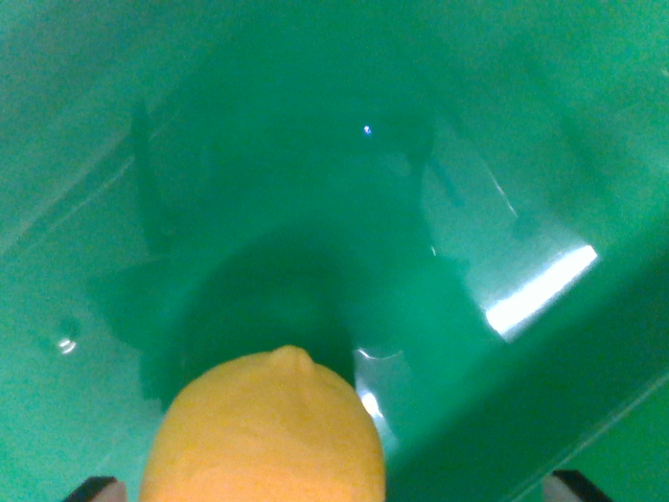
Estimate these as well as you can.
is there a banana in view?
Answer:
No, there's no banana in view.
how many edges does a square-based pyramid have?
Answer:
8 edges
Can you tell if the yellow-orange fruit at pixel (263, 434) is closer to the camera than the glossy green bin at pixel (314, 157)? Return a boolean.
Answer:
True
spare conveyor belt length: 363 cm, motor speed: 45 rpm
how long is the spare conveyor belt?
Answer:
363 cm
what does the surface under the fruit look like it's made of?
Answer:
It looks like smooth, shiny plastic.
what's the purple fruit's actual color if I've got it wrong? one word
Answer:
Yellow-orange
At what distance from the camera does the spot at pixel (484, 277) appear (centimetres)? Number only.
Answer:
16.9
